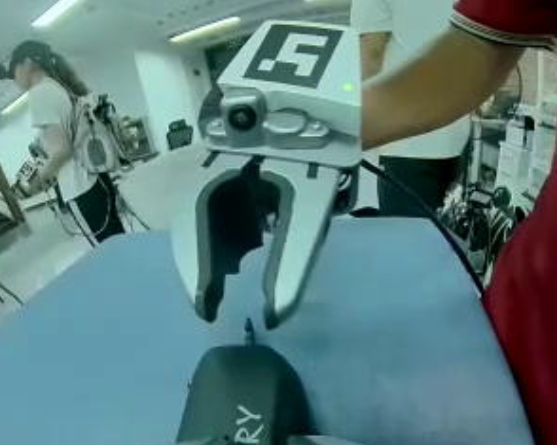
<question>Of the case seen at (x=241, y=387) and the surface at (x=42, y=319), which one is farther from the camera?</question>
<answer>The surface at (x=42, y=319).</answer>
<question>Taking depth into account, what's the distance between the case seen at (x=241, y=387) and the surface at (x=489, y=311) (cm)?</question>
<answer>Approx. 23.6 cm.</answer>
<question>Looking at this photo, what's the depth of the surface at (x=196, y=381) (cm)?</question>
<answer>Approx. 11.6 cm.</answer>
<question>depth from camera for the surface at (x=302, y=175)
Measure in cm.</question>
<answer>Approx. 17.7 cm.</answer>
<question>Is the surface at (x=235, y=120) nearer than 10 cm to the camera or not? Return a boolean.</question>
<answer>False</answer>
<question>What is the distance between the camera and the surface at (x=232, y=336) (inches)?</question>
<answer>Approx. 9.4 in.</answer>
